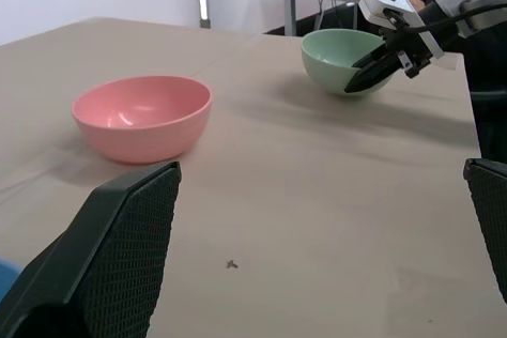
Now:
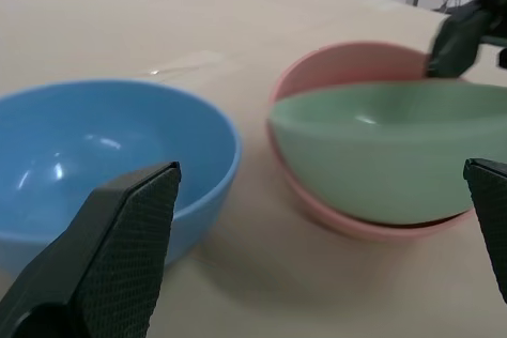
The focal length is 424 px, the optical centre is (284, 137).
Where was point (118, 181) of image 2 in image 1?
on the gripper
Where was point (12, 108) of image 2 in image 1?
out of view
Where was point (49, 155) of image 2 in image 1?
out of view
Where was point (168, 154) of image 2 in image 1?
hidden
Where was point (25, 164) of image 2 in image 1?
out of view
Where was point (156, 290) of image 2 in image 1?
on the gripper
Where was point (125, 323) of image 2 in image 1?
on the gripper
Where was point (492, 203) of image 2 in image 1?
on the gripper
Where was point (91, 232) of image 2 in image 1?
on the gripper
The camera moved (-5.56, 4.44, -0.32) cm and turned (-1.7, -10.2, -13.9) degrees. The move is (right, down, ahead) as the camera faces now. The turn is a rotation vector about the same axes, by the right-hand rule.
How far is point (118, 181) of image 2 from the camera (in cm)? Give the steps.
Match in image 1: it moves with the camera, so can't triangulate
Depth: about 8.4 cm
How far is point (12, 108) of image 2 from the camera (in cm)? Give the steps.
Match in image 1: out of view, so can't triangulate
Depth: about 23.7 cm
